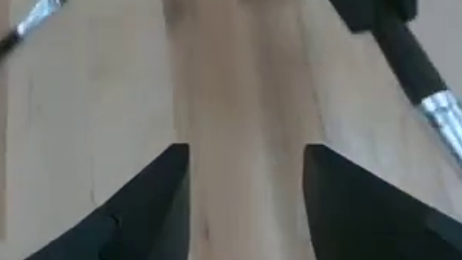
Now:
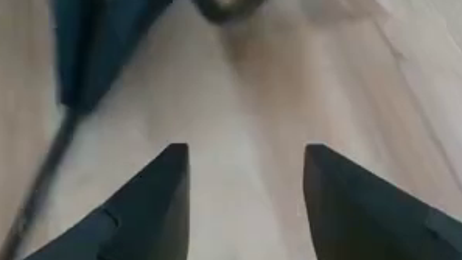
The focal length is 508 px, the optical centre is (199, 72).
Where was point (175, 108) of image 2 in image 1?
[112, 54]
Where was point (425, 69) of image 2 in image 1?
[324, 46]
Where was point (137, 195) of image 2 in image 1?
on the gripper
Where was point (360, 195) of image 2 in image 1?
on the gripper
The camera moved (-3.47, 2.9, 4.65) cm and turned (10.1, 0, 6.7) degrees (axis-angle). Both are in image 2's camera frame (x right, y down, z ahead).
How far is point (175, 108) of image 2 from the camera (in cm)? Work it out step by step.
Same point in image 1: (112, 54)
Lens distortion: small
With the camera's turn undone = (112, 54) rotated by (-10.1, 0, -6.7) degrees = (115, 154)
Parallax in x = 115 - 175 = -60 px
Pixels from centre = 115 - 199 = -84 px
Depth = (focal length * move right - pixels from centre * move ahead) / parallax = (508 * (-3.47) - (-84) * 4.65) / (-60) = (-1762.76 - (-390.6)) / (-60) = -1372.16 / (-60) = 22.9 cm
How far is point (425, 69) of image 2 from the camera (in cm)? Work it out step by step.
Same point in image 1: (324, 46)
Lens distortion: small
With the camera's turn undone = (324, 46) rotated by (-10.1, 0, -6.7) degrees = (326, 121)
Parallax in x = 326 - 425 = -99 px
Pixels from centre = 326 - 199 = 127 px
Depth = (focal length * move right - pixels from centre * move ahead) / parallax = (508 * (-3.47) - 127 * 4.65) / (-99) = (-1762.76 - 590.55) / (-99) = -2353.31 / (-99) = 23.8 cm
